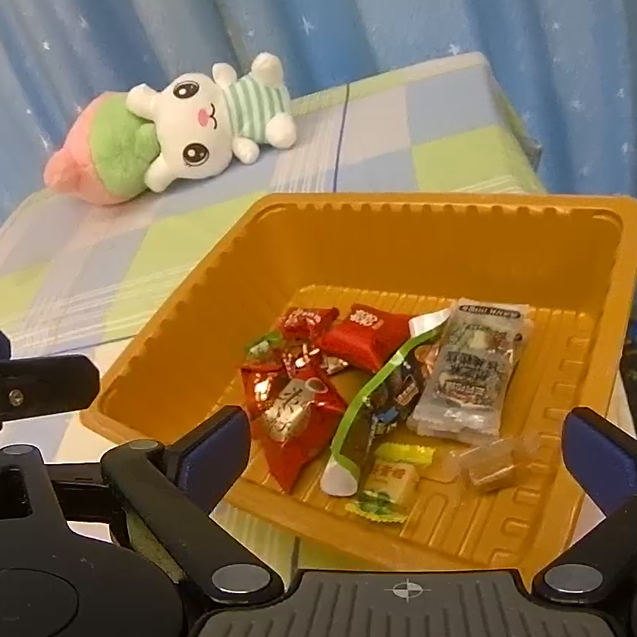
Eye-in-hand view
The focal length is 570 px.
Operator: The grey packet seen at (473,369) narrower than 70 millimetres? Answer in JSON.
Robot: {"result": true}
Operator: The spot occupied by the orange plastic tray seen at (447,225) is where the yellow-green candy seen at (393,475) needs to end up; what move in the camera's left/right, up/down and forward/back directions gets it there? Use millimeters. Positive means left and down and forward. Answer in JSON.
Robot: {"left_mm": -31, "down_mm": -128, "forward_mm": 75}
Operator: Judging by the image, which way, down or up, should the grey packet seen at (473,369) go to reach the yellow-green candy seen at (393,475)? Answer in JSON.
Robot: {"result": "down"}
